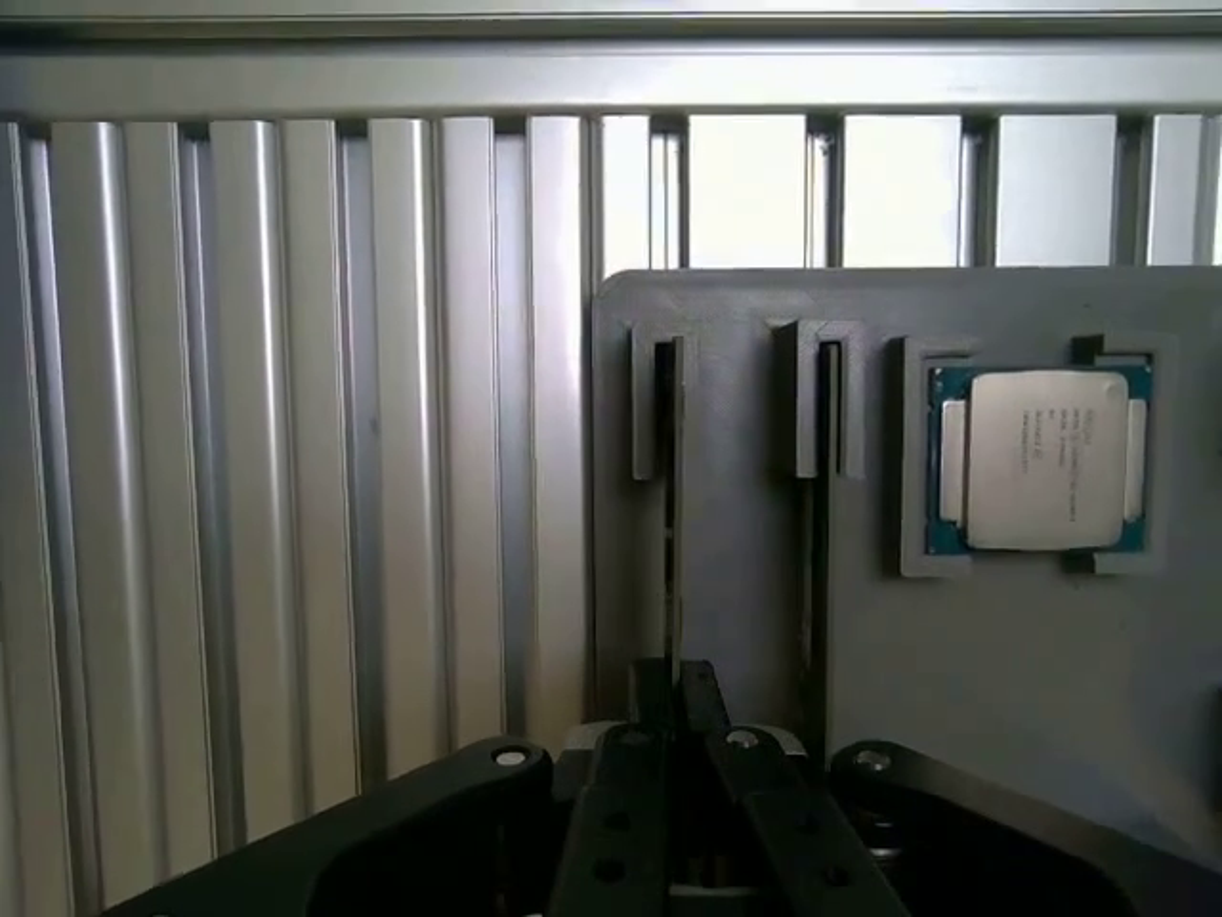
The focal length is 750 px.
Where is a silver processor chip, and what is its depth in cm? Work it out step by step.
Location: (1045, 449)
Opposite edges: (1047, 371), (1047, 549)
Size in the image = 549 - 371 = 178 px
Real size ≈ 4.2 cm
Distance from the camera = focal length · real size / size in the image = 750 · 4.2 / 178 = 17.7 cm
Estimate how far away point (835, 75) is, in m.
0.189
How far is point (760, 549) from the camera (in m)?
0.191
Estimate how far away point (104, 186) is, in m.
0.190
